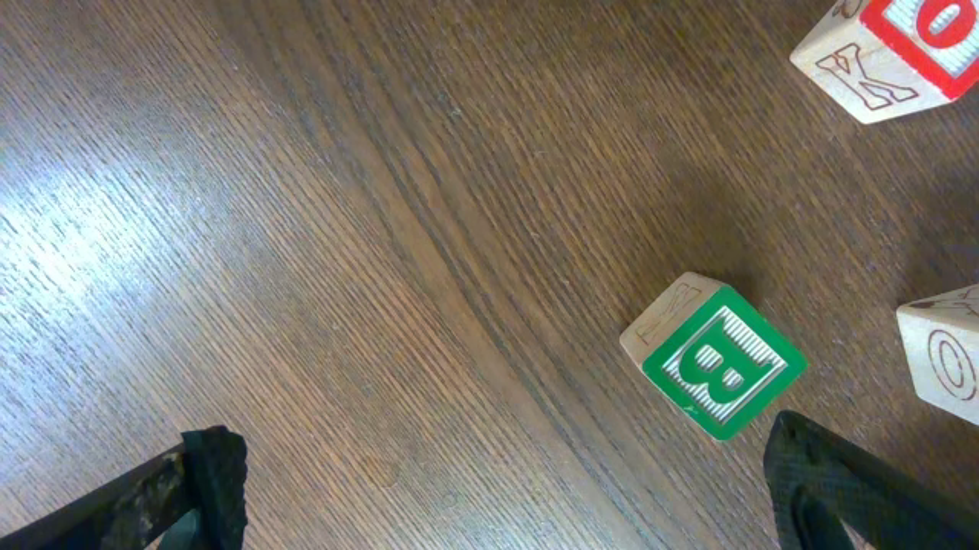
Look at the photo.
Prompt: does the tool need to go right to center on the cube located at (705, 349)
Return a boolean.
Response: true

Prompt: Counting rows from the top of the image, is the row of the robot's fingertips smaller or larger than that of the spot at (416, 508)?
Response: smaller

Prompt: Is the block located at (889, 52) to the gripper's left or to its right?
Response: right

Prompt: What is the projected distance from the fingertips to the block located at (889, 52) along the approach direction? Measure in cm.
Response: 5.1 cm

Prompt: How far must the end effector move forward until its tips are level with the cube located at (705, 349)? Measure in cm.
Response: 3.1 cm

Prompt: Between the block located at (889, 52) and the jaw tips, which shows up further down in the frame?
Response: the jaw tips

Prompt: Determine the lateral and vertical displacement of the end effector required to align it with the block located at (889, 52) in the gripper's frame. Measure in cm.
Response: 9.1 cm to the right / 6.9 cm up

